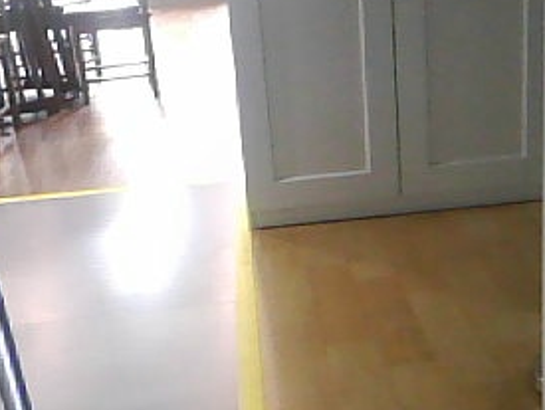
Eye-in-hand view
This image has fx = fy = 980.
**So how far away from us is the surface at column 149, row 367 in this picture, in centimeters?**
214.8 centimeters

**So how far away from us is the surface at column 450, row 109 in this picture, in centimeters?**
285.3 centimeters

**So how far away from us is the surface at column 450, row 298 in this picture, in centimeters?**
233.1 centimeters

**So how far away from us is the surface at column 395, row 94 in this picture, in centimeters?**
282.8 centimeters

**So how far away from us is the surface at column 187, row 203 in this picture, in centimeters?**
323.4 centimeters

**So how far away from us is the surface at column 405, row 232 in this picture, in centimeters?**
278.0 centimeters

